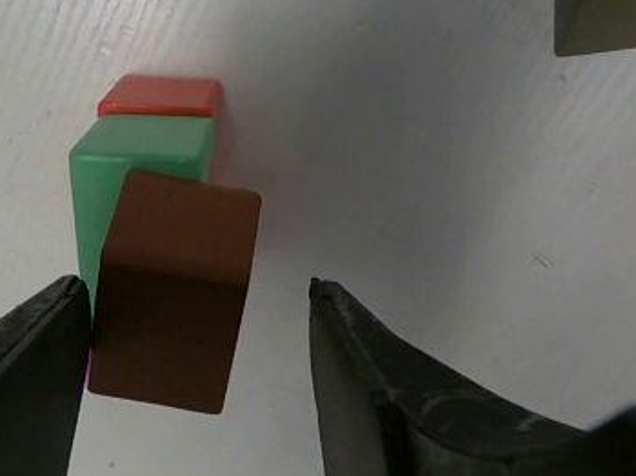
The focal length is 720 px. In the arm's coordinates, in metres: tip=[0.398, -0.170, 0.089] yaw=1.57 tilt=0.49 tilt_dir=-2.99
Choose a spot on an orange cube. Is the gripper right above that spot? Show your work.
Orange cube: pixel (137, 95)
Going straight down, the gripper lands at: (196, 295)
Offset right in the picture ≈ -0.022 m
Offset up in the picture ≈ 0.029 m
Picture right, in the arm's axes = (cos(yaw), sin(yaw)) = (cos(1.57), sin(1.57)) = (0.001, 1.000)
Picture up, in the arm's axes = (-sin(yaw), cos(yaw)) = (-1.000, 0.001)
Move = offset right × picture right + offset up × picture up = -0.022 × (0.001, 1.000) + 0.029 × (-1.000, 0.001) = (-0.029, -0.022) m
New position = tip + move = (0.398, -0.170) + (-0.029, -0.022) = (0.369, -0.192) m
Length of the move = √((-0.029)² + (-0.022)²) = 0.036 m
Lined up (within 0.02 m)? 0.036 ≥ 0.02, so no
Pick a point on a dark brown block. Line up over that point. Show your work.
Dark brown block: pixel (182, 237)
Going straight down, the gripper lands at: (196, 295)
Offset right in the picture ≈ -0.002 m
Offset up in the picture ≈ 0.013 m
Picture right, in the arm's axes = (cos(yaw), sin(yaw)) = (cos(1.57), sin(1.57)) = (0.001, 1.000)
Picture up, in the arm's axes = (-sin(yaw), cos(yaw)) = (-1.000, 0.001)
Move = offset right × picture right + offset up × picture up = -0.002 × (0.001, 1.000) + 0.013 × (-1.000, 0.001) = (-0.013, -0.002) m
New position = tip + move = (0.398, -0.170) + (-0.013, -0.002) = (0.385, -0.172) m
Length of the move = √((-0.013)² + (-0.002)²) = 0.013 m
Already lined up (within 0.02 m)? 0.013 < 0.02, so yes
